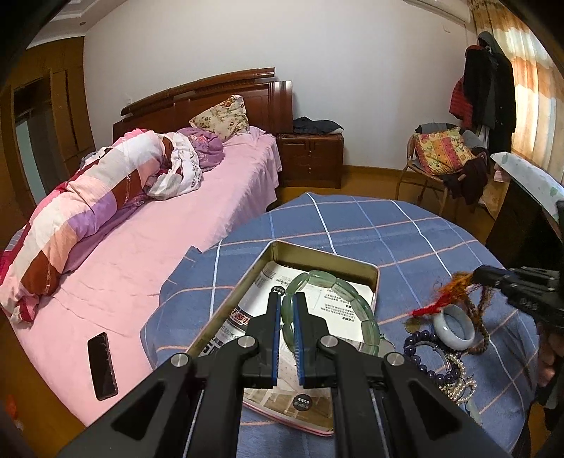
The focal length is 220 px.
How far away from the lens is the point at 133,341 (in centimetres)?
35.0

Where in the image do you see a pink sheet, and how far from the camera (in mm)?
(183, 226), 679 mm

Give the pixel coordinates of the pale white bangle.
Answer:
[455,328]

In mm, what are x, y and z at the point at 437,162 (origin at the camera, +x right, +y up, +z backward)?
(1019, 536, -1106)

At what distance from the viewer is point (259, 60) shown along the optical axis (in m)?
1.427

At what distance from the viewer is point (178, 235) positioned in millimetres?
638

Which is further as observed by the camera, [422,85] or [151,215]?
[422,85]

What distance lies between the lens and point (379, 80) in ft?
4.743

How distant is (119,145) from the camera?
0.661m

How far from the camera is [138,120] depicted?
5.304ft

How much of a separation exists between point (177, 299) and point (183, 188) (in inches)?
29.44

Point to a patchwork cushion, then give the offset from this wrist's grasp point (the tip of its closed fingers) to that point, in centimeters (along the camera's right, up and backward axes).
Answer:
[441,152], offset (106.7, 65.8, -96.4)

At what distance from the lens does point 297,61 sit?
1426mm

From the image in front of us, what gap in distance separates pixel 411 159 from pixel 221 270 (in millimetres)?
1538

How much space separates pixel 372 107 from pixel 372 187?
31.43 inches

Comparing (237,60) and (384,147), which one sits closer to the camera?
(237,60)

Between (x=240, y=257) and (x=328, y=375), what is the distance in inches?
10.90

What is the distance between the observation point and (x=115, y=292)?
1.481ft

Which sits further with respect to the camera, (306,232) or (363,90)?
(363,90)

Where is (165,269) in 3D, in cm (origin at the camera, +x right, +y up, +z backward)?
(-32.1, -7.1, -52.1)

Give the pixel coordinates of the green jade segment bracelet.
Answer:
(338, 310)

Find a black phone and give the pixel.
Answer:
(102,366)
